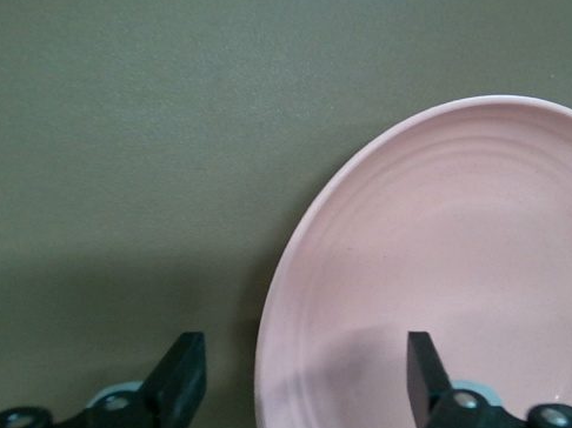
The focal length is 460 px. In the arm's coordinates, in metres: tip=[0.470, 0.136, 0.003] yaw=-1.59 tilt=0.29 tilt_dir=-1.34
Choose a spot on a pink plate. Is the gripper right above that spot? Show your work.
Pink plate: pixel (497, 226)
Going straight down, the gripper lands at: (302, 344)
Gap right in the picture ≈ 0.089 m
Gap up in the picture ≈ 0.039 m
Picture right, in the arm's axes = (cos(yaw), sin(yaw)) = (cos(-1.59), sin(-1.59)) = (-0.019, -1.000)
Picture up, in the arm's axes = (-sin(yaw), cos(yaw)) = (1.000, -0.019)
Move = gap right × picture right + gap up × picture up = 0.089 × (-0.019, -1.000) + 0.039 × (1.000, -0.019) = (0.037, -0.090) m
New position = tip + move = (0.470, 0.136) + (0.037, -0.090) = (0.507, 0.046) m
Distance to move = √(0.037² + (-0.090)²) = 0.097 m
Lined up (within 0.02 m)? 0.097 ≥ 0.02, so no
